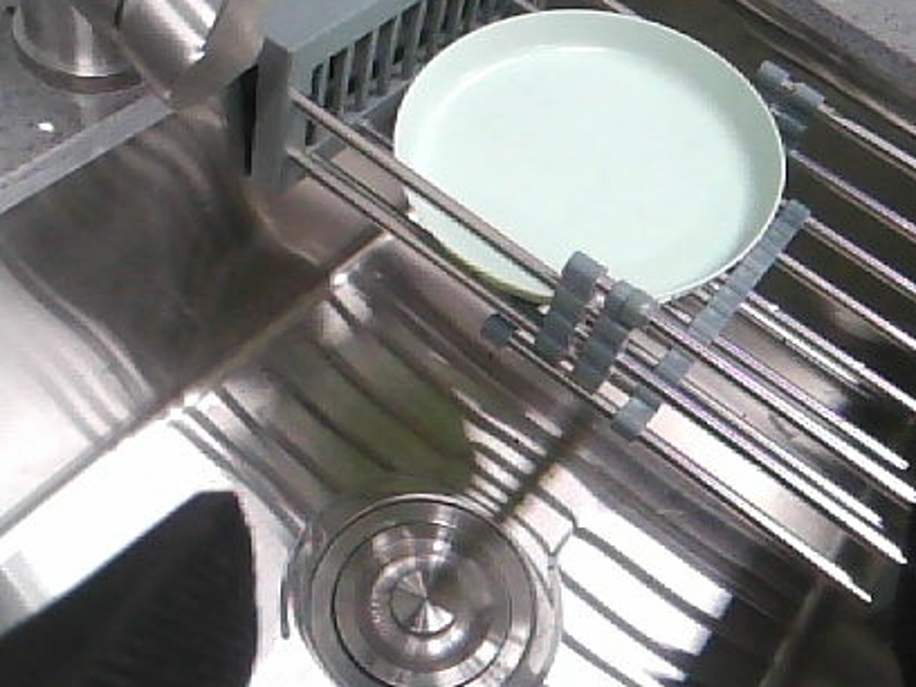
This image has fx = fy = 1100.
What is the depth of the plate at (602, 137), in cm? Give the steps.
Actual span ≈ 17.7 cm
Edges: (460, 40), (753, 241)
Span in pixels = √((753 − 460)² + (241 − 40)²) = 355 px
Distance = focal length × actual span ÷ span in pixels = 1100 × 17.7 ÷ 355 = 54.8 cm
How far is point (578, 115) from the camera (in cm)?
55.9
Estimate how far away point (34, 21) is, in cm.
40.1
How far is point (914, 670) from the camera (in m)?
0.115
